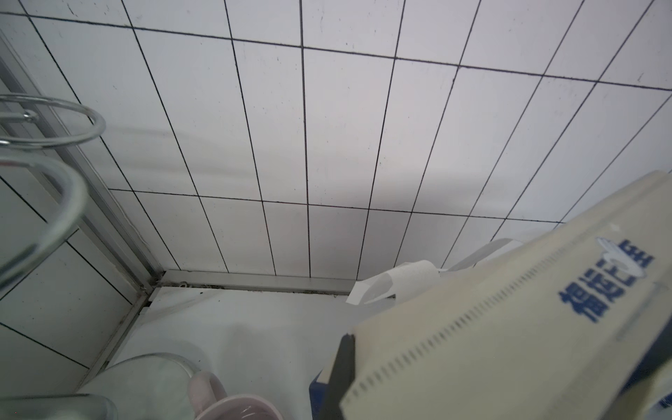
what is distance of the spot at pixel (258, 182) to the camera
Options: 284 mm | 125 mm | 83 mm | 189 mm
284 mm
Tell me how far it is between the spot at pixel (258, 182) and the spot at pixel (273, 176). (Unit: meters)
0.021 m
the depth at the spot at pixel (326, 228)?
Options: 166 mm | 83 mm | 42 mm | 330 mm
330 mm
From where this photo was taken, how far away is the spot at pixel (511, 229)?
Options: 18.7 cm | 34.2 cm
34.2 cm
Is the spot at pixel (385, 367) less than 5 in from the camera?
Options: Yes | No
Yes
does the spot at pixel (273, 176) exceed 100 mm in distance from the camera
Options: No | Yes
Yes
